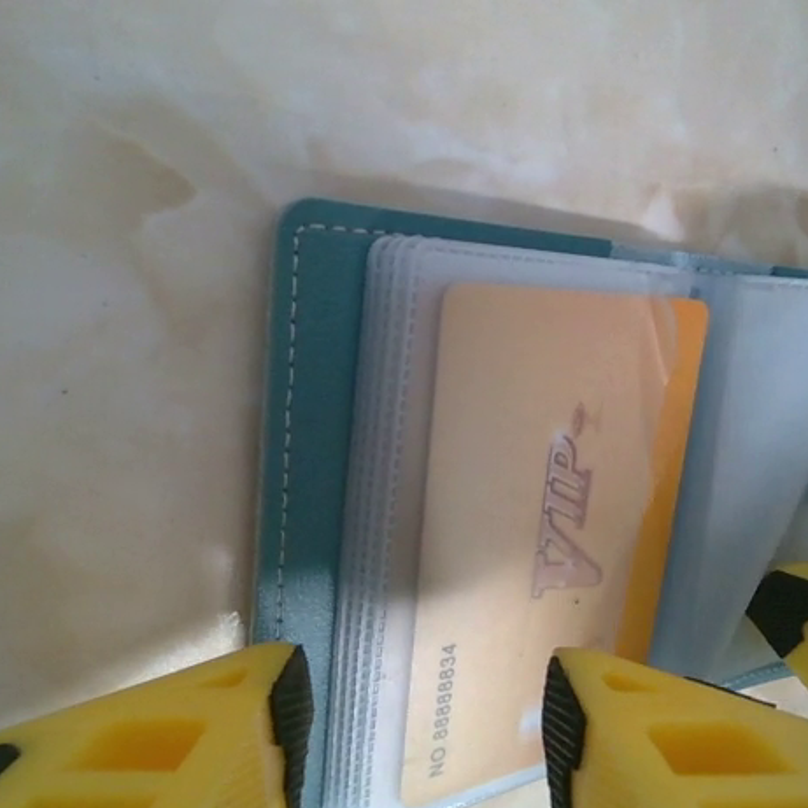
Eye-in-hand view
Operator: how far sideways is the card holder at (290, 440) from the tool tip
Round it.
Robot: With respect to the gripper tips, the lateral displacement of the card holder at (290, 440) is 0.02 m left.
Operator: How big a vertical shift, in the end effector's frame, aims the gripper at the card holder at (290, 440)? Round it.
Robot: On the wrist cam picture, the card holder at (290, 440) is away from where the fingers aim, vertically, by 0.03 m up.
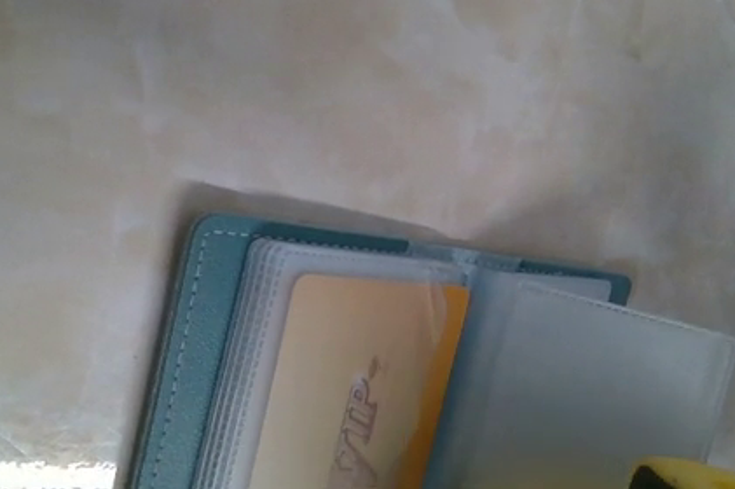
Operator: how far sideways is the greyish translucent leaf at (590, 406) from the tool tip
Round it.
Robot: With respect to the gripper tips, the lateral displacement of the greyish translucent leaf at (590, 406) is 0.08 m right.
